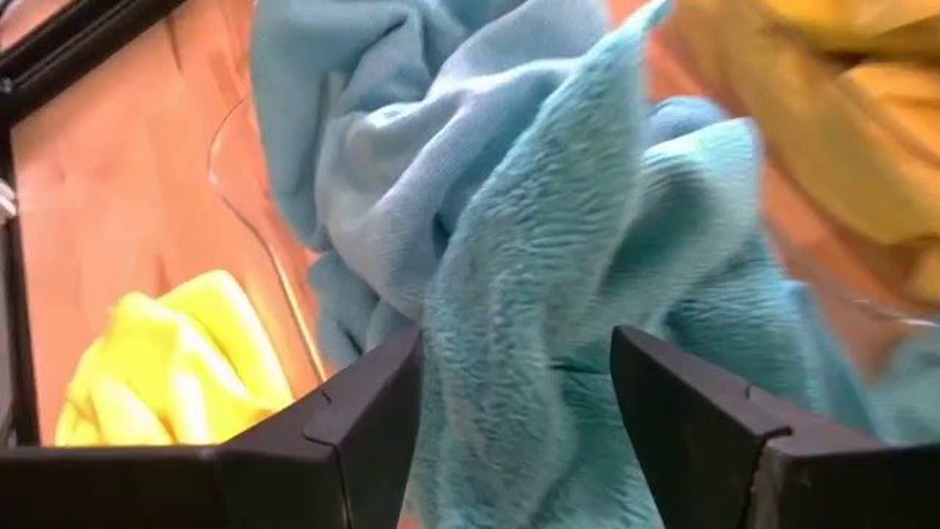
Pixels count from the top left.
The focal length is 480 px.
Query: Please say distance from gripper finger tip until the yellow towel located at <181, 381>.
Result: 24.5 centimetres.
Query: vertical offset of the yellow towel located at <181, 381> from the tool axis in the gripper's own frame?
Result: Down: 10.0 centimetres.
